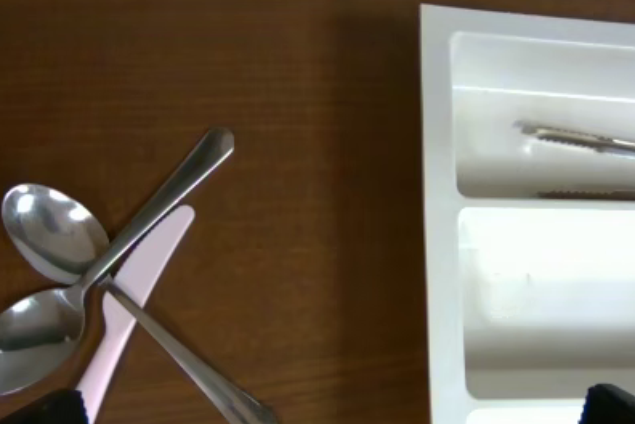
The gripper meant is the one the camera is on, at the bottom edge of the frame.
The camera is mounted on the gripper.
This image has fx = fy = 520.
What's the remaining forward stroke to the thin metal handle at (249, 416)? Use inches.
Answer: 5.5 in
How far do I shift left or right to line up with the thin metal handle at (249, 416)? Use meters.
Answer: Left 0.048 m
